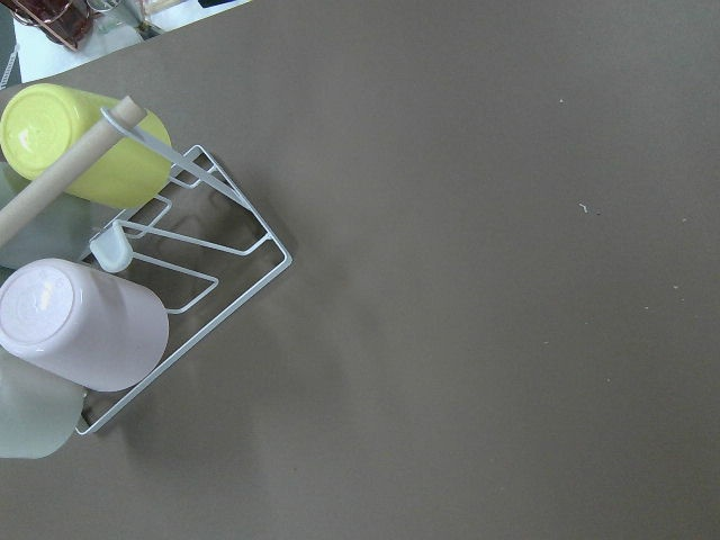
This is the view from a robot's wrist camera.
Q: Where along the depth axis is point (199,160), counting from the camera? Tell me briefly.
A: It's 45.5 cm away.
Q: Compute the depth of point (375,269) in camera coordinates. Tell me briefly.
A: Estimated at 41.6 cm.
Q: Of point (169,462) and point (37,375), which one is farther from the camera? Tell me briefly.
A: It's point (169,462).
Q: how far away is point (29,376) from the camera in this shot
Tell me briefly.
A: 31.6 cm.
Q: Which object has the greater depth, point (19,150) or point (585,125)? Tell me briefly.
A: Point (585,125), it's more distant.
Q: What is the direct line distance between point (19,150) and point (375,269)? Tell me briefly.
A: Estimated: 24.7 cm.
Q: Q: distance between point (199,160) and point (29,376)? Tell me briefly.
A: approx 22.1 cm
